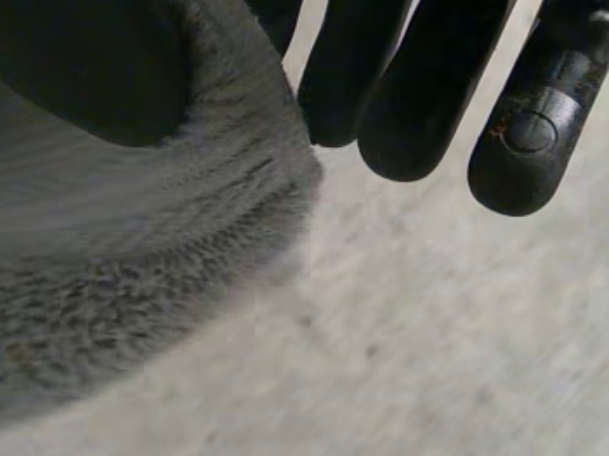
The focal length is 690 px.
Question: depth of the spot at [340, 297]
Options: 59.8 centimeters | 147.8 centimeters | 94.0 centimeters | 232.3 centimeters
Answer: 59.8 centimeters

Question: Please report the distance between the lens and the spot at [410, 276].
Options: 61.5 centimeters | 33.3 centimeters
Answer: 61.5 centimeters

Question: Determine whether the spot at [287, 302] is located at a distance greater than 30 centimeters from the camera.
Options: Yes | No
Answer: Yes

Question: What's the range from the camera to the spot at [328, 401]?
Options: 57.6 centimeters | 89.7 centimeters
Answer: 57.6 centimeters

